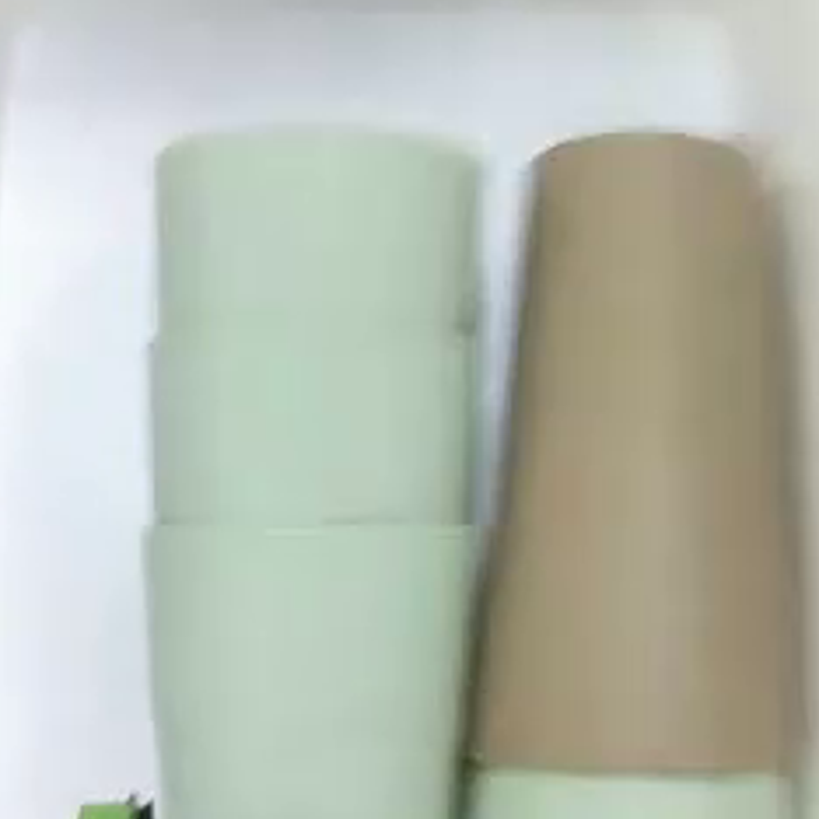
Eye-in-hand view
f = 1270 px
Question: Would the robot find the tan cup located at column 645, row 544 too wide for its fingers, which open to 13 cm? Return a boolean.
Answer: false

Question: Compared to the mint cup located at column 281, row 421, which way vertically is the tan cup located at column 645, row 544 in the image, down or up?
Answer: down

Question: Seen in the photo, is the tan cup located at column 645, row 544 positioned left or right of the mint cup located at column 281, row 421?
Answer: right

